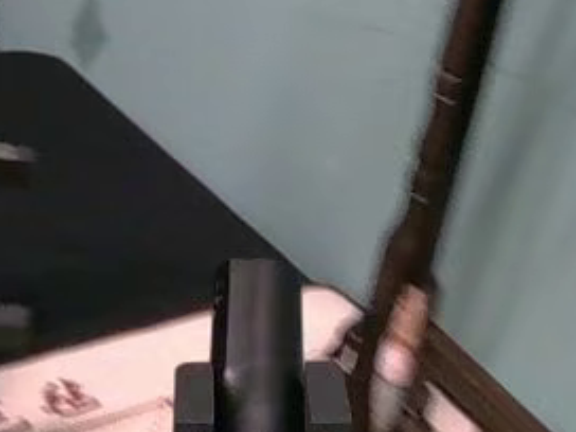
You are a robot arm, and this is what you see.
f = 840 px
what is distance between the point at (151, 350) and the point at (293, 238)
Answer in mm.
142 millimeters

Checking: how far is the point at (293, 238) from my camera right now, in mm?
563 millimeters

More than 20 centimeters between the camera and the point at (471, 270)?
yes

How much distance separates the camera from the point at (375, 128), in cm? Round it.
48 centimeters

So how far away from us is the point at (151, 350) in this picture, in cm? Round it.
46 centimeters

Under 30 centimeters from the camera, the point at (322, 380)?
yes

